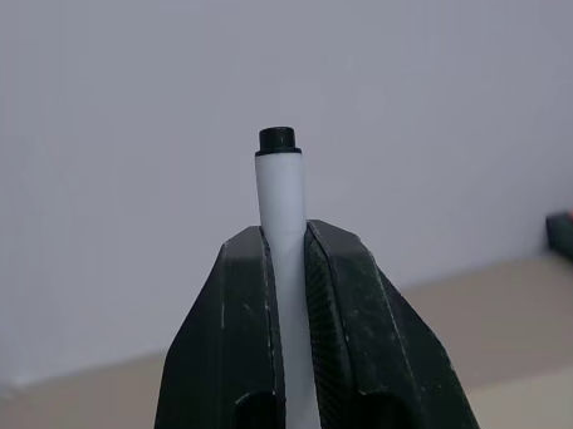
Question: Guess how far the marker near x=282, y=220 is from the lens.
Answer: 9.4 cm.

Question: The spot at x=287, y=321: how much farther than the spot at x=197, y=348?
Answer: 2.6 cm.

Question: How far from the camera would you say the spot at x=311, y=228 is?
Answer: 9.5 cm.

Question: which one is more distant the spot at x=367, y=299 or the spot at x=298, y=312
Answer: The spot at x=298, y=312.

